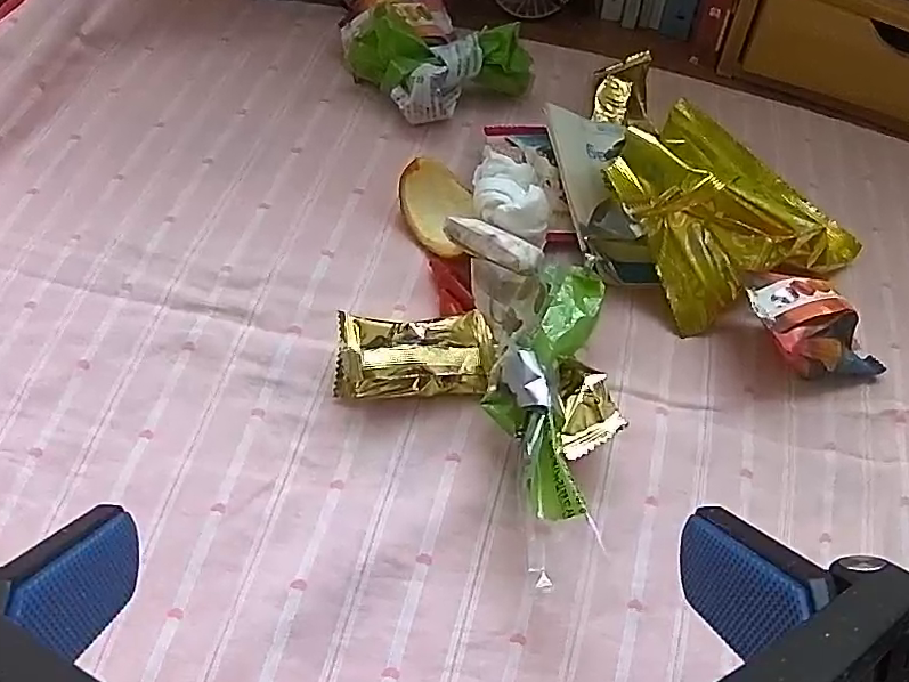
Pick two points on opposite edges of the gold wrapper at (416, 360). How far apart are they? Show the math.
Physical size ~ 3.4 cm
Edge pixels: (415, 321), (417, 398)
Size in the image = sqrt((417 - 415)**2 + (398 - 321)**2) = 77 px
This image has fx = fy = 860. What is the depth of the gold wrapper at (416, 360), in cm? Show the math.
Distance = focal length * physical size / size in the image = 860 * 3.4 / 77 = 38.0 cm
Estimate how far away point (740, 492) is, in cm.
35.8
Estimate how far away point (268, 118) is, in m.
0.493
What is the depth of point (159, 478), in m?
0.345
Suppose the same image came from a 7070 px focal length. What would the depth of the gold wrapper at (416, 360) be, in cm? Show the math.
Distance = focal length * physical size / size in the image = 7070 * 3.4 / 77 = 312.2 cm
